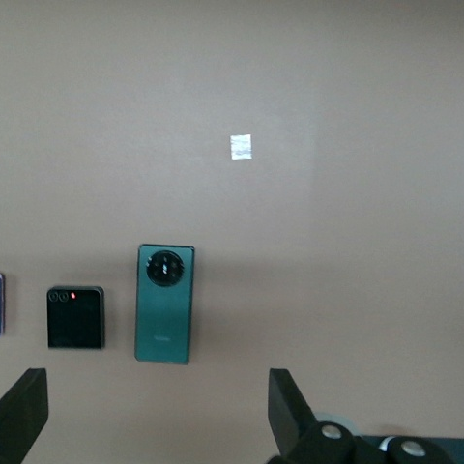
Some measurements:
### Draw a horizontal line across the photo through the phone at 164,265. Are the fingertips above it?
no

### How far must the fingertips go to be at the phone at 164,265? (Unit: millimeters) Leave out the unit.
313

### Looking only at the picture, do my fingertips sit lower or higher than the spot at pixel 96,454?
higher

